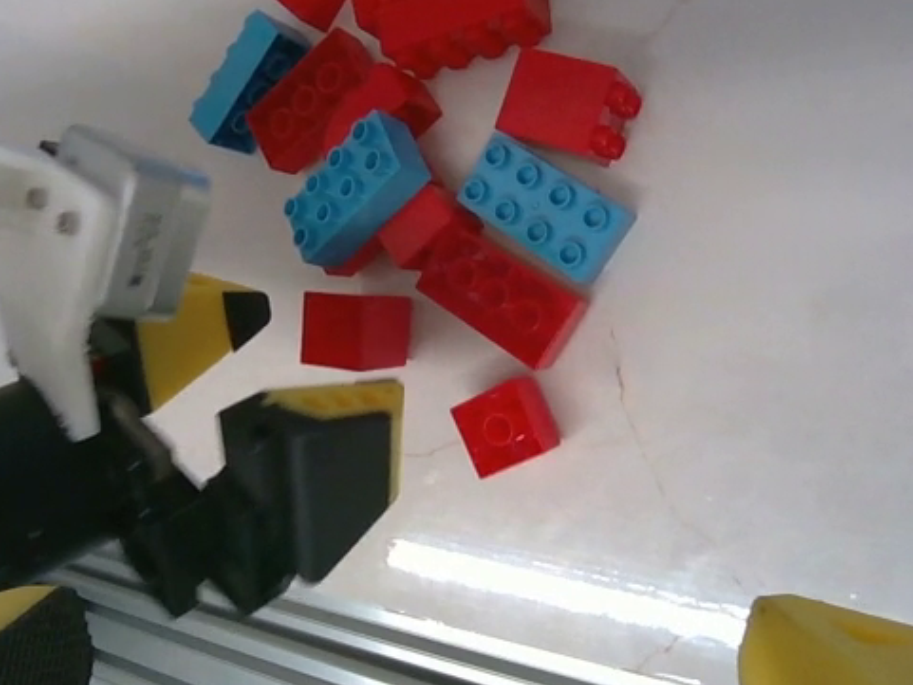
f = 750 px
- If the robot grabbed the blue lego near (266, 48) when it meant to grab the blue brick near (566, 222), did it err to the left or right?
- left
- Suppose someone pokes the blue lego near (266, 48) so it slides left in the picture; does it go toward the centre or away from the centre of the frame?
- away from the centre
